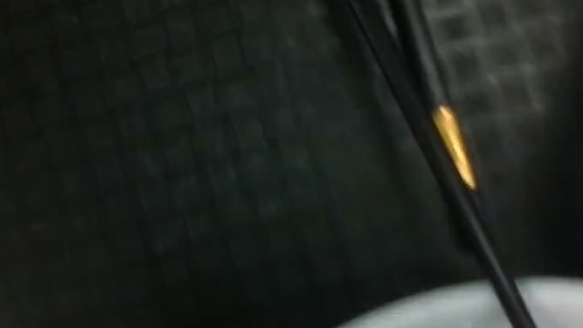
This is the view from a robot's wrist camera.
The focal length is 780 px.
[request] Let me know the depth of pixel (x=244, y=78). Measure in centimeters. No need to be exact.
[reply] ~22 centimeters
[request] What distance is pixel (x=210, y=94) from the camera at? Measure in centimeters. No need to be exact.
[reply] ~22 centimeters
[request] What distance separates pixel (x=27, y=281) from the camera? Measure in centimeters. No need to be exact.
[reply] ~22 centimeters
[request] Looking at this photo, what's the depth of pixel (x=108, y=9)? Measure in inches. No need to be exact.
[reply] ~9 inches
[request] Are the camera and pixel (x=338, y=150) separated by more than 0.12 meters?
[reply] yes
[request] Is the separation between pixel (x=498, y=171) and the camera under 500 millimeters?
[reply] yes
